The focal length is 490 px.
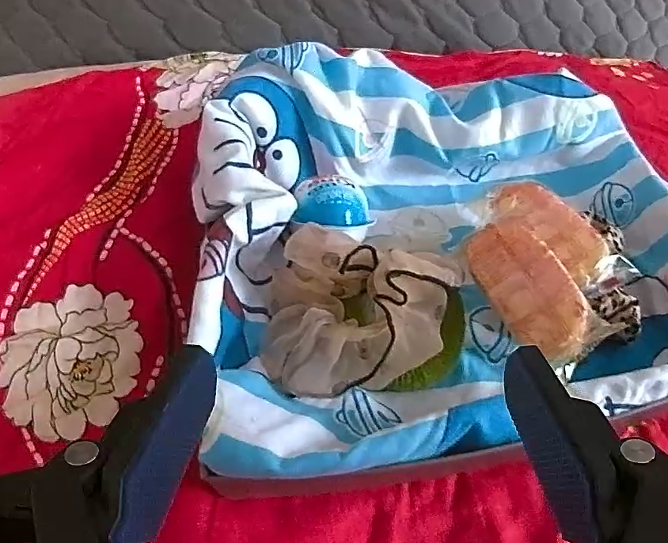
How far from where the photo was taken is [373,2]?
0.49m

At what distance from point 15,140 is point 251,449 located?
1.060ft

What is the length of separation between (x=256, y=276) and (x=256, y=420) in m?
0.09

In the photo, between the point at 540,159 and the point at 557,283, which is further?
the point at 540,159

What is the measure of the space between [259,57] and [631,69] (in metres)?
0.46

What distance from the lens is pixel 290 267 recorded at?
236 millimetres

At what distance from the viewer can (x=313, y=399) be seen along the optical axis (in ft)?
0.72

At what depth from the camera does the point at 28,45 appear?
433mm

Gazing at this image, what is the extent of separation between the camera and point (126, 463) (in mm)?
78

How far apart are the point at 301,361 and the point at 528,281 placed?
0.11m

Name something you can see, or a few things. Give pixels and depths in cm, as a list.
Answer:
- crumpled beige drawstring pouch [349,323]: 21.1 cm

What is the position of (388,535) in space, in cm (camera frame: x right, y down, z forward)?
(2.3, 12.1, 20.0)

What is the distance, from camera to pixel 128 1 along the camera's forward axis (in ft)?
1.43

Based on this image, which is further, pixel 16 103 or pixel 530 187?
pixel 16 103

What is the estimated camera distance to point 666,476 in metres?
0.07

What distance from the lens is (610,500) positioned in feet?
0.22

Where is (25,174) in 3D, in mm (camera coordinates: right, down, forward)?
(-230, -65, 305)

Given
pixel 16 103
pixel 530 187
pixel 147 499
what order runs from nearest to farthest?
pixel 147 499
pixel 530 187
pixel 16 103
